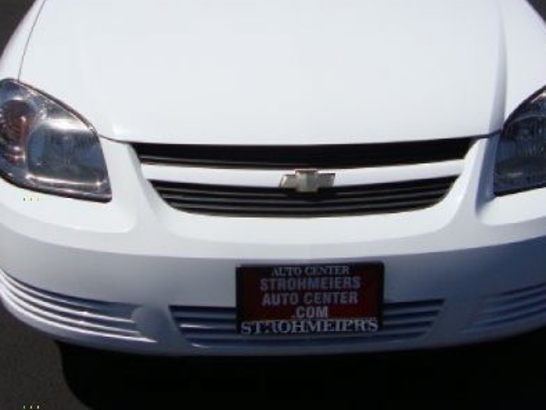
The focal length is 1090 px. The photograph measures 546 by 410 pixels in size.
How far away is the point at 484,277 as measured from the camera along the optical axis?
275cm

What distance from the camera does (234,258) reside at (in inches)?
105

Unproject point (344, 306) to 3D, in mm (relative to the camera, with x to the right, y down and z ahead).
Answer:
(178, 252, 2726)

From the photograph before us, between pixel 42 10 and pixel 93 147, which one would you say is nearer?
pixel 93 147

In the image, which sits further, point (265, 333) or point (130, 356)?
point (130, 356)

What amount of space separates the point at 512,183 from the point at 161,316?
977 mm

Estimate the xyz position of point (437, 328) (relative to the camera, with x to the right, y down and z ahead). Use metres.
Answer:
(0.42, 0.32, 2.79)

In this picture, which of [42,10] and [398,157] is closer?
[398,157]

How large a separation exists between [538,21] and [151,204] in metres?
1.48

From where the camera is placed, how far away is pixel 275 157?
2739 mm

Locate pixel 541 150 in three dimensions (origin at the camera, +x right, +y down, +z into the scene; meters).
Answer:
(0.73, -0.15, 2.95)

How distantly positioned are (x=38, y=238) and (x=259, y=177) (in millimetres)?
591

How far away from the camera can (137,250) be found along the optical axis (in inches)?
106

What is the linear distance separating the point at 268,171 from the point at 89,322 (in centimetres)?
61

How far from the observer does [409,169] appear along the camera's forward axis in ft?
9.05

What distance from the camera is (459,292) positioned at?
9.01ft

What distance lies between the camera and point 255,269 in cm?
268

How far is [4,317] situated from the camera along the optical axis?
370 cm

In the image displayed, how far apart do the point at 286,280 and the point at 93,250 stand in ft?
1.59

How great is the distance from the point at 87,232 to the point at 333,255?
0.62 m

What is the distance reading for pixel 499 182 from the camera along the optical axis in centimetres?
284
